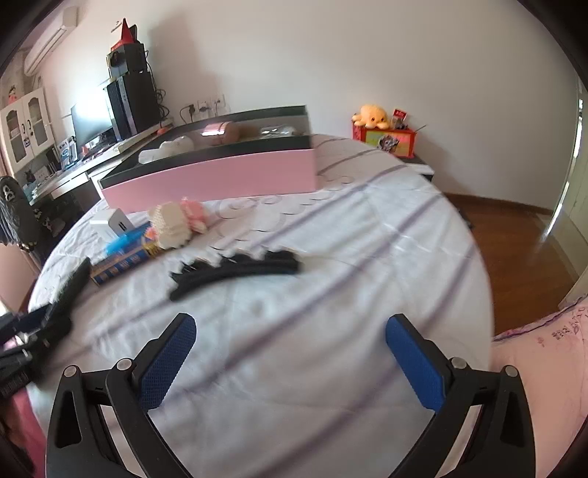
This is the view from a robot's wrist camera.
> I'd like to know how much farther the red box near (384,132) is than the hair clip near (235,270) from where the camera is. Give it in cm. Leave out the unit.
82.2
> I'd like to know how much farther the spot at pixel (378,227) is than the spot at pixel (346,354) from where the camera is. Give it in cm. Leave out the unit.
6.7
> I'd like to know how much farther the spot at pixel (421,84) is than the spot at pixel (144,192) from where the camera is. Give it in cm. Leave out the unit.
66.2
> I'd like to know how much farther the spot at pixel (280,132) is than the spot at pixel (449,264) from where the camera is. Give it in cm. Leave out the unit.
20.1
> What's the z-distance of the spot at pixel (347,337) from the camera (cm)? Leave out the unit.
10.8
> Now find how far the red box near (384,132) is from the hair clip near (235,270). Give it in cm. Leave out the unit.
114.9
